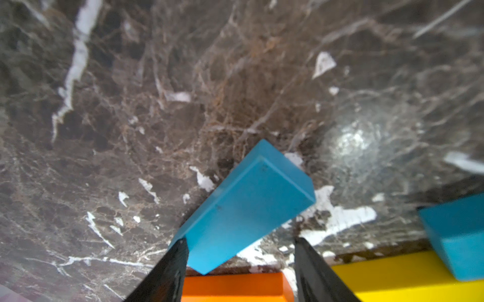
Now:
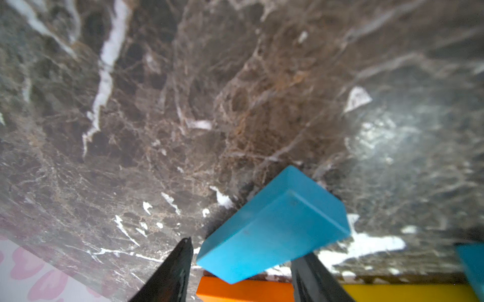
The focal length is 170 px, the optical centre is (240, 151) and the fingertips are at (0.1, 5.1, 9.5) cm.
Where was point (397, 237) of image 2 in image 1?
[369, 207]
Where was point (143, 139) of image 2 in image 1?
[119, 117]
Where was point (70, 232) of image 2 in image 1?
[32, 240]
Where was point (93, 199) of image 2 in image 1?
[62, 194]
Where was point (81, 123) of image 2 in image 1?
[51, 101]
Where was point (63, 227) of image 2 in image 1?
[24, 235]
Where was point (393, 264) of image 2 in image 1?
[367, 238]
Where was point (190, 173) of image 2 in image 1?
[169, 153]
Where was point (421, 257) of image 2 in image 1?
[391, 226]
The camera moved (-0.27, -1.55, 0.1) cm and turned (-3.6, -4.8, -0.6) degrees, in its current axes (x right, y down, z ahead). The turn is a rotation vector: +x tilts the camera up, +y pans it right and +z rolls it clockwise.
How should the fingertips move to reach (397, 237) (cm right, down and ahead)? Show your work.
Match in image 1: (369, 207)
Lens distortion: small
Corrected for the turn = (369, 207) rotated by (3.6, 4.8, 0.6) degrees = (390, 200)
Shift in y = 200 - 237 = -37 px
Pixels from centre = 200 - 151 = 49 px
Depth = (focal length × move down - pixels from centre × move ahead) / shift = (170 × (-1.55) - 49 × 0.1) / (-37) = (-263.5 - 4.9) / (-37) = -268.4 / (-37) = 7.3 cm
Right of the camera ≈ 6.8 cm
Down from the camera ≈ 3.5 cm
From the fingertips = (right, down, depth) - fingertips = (6.8, 3.5, 7.3) - (0.1, 5.1, 9.5) = (6.7, -1.6, -2.2) cm
Between the fingers? no
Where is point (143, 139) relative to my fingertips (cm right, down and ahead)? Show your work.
Match in image 1: (119, 117)
Lens distortion: small
Corrected for the turn = (119, 117) rotated by (3.6, 4.8, 0.6) degrees = (138, 107)
Shift in y = 107 - 139 = -32 px
Pixels from centre = 107 - 151 = -44 px
Depth = (focal length × move down - pixels from centre × move ahead) / shift = (170 × (-1.55) - (-44) × 0.1) / (-32) = (-263.5 - (-4.4)) / (-32) = -259.1 / (-32) = 8.1 cm
Right of the camera = (x - centre x) × depth / focal length = (143 - 240) × 8.1 / 170 = -4.6 cm
Down from the camera = (y - centre y) × depth / focal length = (139 - 151) × 8.1 / 170 = -0.6 cm
From the fingertips = (right, down, depth) - fingertips = (-4.6, -0.6, 8.1) - (0.1, 5.1, 9.5) = (-4.7, -5.7, -1.4) cm
Between the fingers? no
